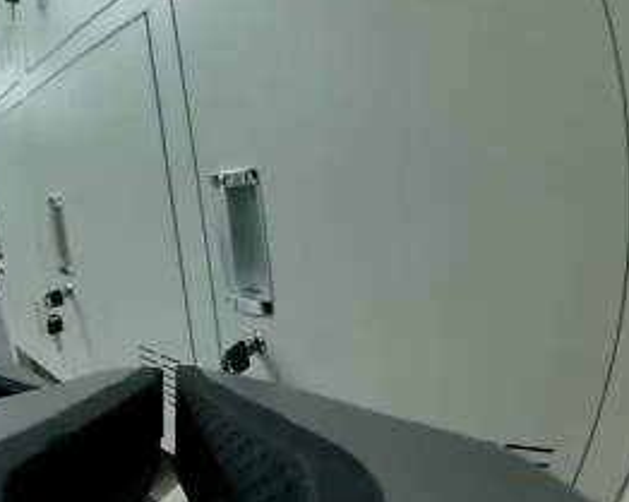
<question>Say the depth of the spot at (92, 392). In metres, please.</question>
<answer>0.088 metres.</answer>
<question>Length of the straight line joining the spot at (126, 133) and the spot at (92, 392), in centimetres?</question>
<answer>27.5 centimetres.</answer>
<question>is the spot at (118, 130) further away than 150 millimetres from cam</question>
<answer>Yes.</answer>
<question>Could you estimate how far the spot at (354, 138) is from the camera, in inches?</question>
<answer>8.4 inches.</answer>
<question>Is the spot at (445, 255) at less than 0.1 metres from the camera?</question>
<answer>No.</answer>
